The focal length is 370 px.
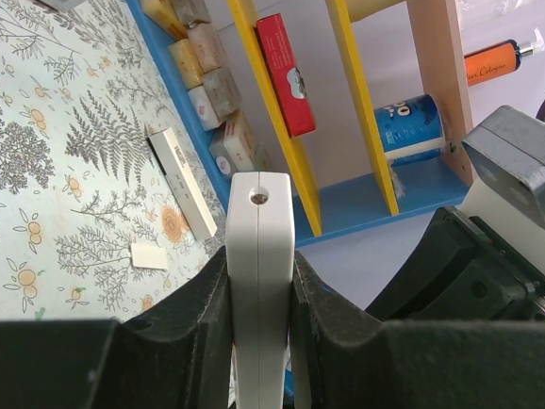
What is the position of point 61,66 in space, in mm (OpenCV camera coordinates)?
(-194, -127, 336)

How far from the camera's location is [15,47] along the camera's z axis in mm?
290

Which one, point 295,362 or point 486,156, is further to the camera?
point 486,156

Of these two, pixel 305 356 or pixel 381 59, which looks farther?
pixel 381 59

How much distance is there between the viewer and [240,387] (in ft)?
0.480

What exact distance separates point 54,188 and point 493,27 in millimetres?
791

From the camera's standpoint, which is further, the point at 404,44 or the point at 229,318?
the point at 404,44

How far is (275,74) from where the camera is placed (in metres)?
0.580

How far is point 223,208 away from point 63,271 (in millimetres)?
374

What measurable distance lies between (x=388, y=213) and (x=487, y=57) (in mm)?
314

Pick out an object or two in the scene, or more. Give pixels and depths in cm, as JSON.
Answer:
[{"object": "remote control", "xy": [261, 219], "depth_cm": 10.3}]

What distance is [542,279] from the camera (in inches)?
6.37

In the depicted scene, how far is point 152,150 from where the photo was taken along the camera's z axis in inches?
17.86

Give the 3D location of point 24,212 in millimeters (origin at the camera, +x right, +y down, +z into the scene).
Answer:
(-174, 6, 254)

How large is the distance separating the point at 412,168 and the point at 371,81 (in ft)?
0.743

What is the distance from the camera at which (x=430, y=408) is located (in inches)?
1.18

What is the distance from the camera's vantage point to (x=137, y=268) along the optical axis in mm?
358

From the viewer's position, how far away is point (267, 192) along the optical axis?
0.115m
